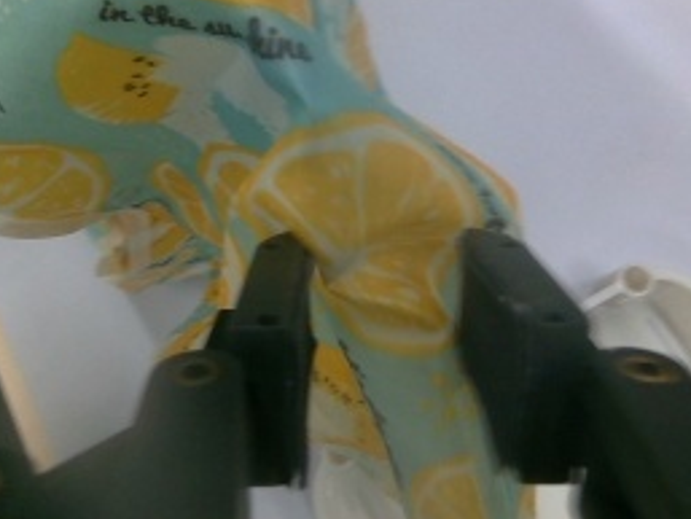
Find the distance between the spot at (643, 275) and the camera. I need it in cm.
Close to 28.0 cm.
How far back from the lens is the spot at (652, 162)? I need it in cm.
Roughly 32.4 cm.
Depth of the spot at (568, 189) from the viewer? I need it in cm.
The spot at (568, 189) sits about 32.6 cm away.
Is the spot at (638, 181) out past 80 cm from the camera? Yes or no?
No.
